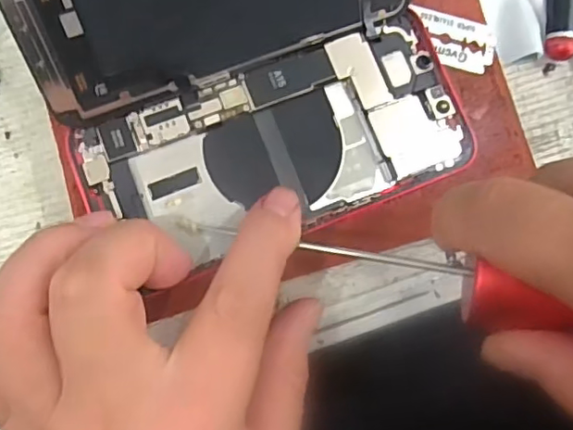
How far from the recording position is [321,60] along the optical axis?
0.223 metres

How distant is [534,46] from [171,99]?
0.175 meters

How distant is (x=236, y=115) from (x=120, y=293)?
0.082 meters

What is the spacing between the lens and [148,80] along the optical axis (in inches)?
8.02

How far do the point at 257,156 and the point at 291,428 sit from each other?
99mm

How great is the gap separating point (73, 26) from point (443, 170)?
14.5 centimetres

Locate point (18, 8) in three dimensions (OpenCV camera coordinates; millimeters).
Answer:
(-84, -65, 172)

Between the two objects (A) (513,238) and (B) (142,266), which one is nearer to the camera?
(A) (513,238)

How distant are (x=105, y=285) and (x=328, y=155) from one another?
3.91 inches

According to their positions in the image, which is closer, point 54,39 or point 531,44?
point 54,39

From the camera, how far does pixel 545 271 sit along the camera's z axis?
15.4 centimetres

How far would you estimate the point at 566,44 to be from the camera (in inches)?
10.80

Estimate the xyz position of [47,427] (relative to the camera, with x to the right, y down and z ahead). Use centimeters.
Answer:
(-7.4, 6.4, 18.2)

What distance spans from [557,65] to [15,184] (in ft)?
0.847

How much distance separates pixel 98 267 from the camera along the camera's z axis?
16.9cm

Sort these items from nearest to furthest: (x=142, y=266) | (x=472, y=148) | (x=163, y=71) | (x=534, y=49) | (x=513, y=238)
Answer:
1. (x=513, y=238)
2. (x=142, y=266)
3. (x=163, y=71)
4. (x=472, y=148)
5. (x=534, y=49)

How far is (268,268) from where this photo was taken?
0.634ft

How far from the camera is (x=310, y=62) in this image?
223 mm

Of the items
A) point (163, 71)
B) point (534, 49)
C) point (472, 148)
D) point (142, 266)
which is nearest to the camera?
point (142, 266)

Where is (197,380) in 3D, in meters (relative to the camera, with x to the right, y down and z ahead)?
(-0.027, 0.049, 0.181)

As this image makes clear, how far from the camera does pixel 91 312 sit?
169 millimetres

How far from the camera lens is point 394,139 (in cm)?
22.6

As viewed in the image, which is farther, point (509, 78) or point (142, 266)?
point (509, 78)
